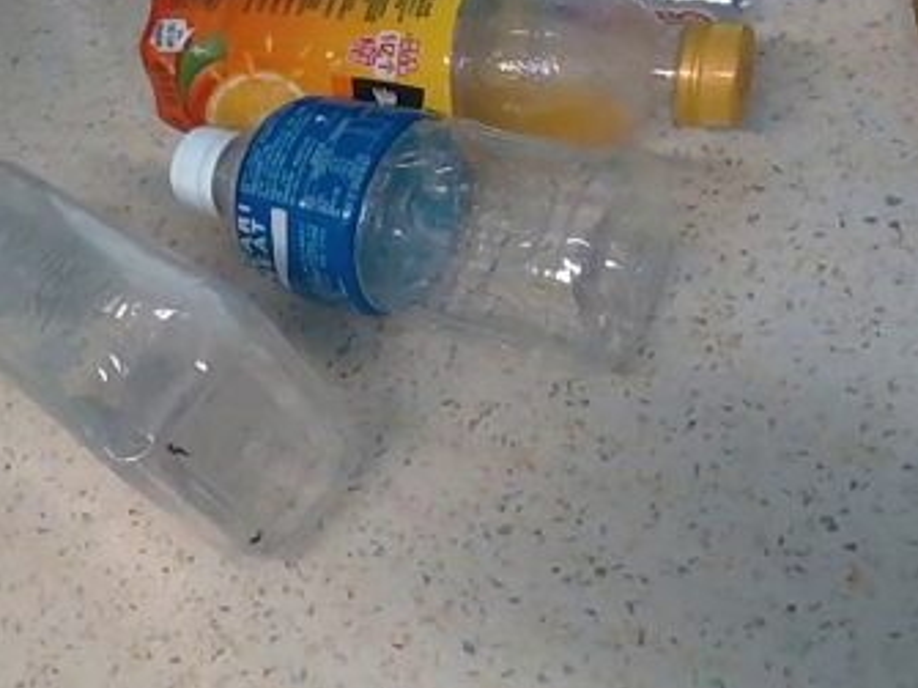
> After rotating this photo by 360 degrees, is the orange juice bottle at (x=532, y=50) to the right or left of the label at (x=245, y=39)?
right
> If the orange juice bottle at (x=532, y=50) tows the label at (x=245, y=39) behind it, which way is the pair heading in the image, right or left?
right
